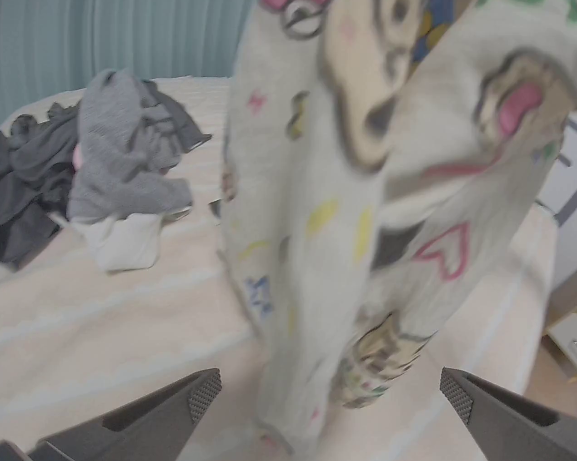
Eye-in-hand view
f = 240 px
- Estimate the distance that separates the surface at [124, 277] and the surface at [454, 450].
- 13.9 in.
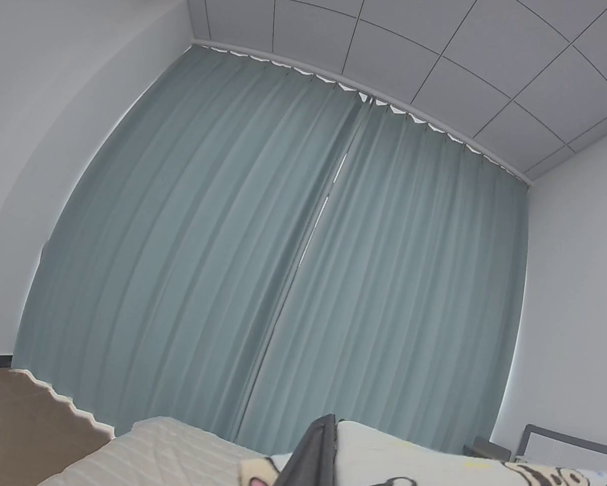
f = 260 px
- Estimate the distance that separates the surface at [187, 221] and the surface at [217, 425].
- 45.2 in.
